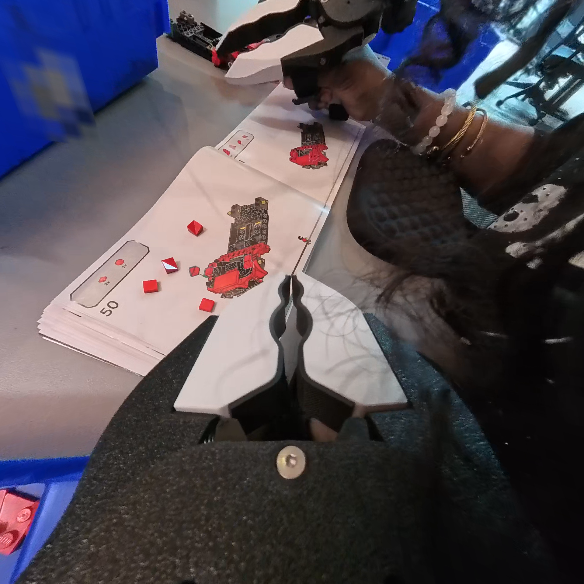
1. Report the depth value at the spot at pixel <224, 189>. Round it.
Somewhere near 21 cm.
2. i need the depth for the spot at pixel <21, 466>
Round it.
6 cm or so.
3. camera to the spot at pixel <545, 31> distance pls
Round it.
That's 170 cm.
